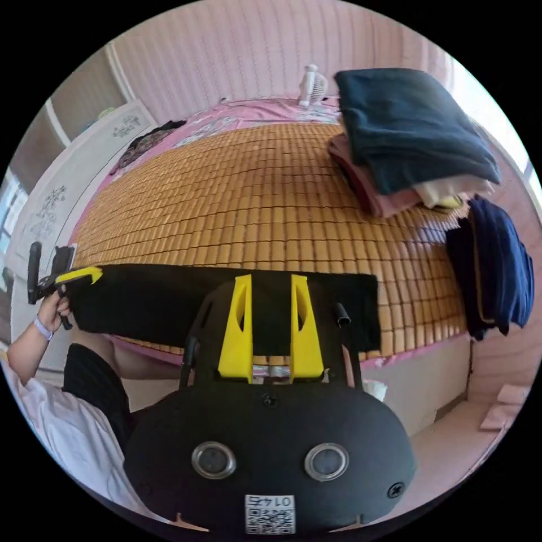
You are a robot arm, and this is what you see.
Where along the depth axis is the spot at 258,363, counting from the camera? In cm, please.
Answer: Roughly 19.5 cm.
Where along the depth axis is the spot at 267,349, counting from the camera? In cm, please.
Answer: Roughly 19.9 cm.
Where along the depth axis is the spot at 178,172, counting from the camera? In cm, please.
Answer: Roughly 40.3 cm.
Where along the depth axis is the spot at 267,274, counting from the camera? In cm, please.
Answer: Roughly 23.4 cm.
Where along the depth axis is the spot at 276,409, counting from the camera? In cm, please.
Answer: Roughly 4.1 cm.
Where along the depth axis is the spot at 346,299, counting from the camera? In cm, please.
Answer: Roughly 20.8 cm.
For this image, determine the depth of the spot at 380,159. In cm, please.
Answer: Roughly 15.6 cm.
